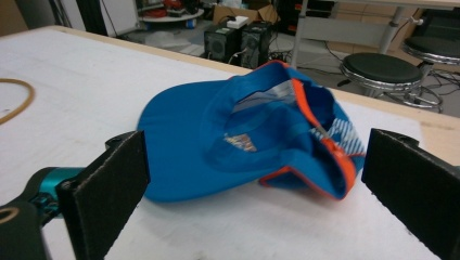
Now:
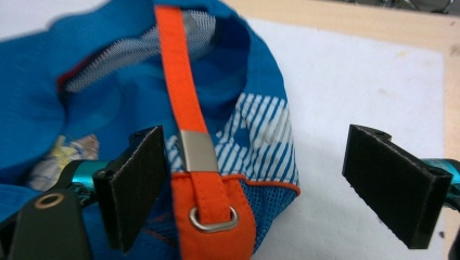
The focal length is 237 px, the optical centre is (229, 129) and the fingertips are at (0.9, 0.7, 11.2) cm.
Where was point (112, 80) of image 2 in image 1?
[260, 108]
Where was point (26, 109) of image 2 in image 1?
[210, 116]
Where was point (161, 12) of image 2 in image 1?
[295, 81]
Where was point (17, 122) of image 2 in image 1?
[206, 122]
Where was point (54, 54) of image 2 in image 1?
[233, 91]
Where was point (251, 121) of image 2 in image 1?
[341, 130]
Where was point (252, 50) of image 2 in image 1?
[334, 102]
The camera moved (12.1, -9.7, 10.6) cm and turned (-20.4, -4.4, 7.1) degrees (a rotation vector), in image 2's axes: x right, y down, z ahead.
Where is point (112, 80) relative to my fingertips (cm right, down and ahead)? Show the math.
In image 1: (260, 108)
Lens distortion: small
Corrected for the turn = (260, 108) rotated by (20.4, 4.4, -7.1) degrees = (274, 10)
Parallax in x = 274 - 112 = 162 px
Pixels from centre = 274 - 229 = 45 px
Depth = (focal length · move right - pixels from centre · move ahead) / parallax = (237 · 12.1 - 45 · 10.6) / 162 = (2867.7 - 477) / 162 = 2390.7 / 162 = 14.8 cm
Right of the camera = (x - centre x) · depth / focal length = (112 - 229) · 14.8 / 237 = -7.3 cm
Down from the camera = (y - centre y) · depth / focal length = (80 - 129) · 14.8 / 237 = -3.1 cm
From the fingertips = (right, down, depth) - fingertips = (-7.3, -3.1, 14.8) - (0.9, 0.7, 11.2) = (-8.2, -3.8, 3.6) cm
If I closed now, would that point be between the fingertips? no
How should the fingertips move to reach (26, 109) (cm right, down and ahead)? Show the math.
In image 1: (210, 116)
Lens distortion: small
Corrected for the turn = (210, 116) rotated by (20.4, 4.4, -7.1) degrees = (220, 28)
Parallax in x = 220 - 26 = 194 px
Pixels from centre = 220 - 229 = -9 px
Depth = (focal length · move right - pixels from centre · move ahead) / parallax = (237 · 12.1 - (-9) · 10.6) / 194 = (2867.7 - (-95.4)) / 194 = 2963.1 / 194 = 15.3 cm
Right of the camera ≈ -13.3 cm
Down from the camera ≈ -1.3 cm
From the fingertips = (right, down, depth) - fingertips = (-13.3, -1.3, 15.3) - (0.9, 0.7, 11.2) = (-14.2, -2.0, 4.1) cm
If I closed now, would that point be between the fingertips? no
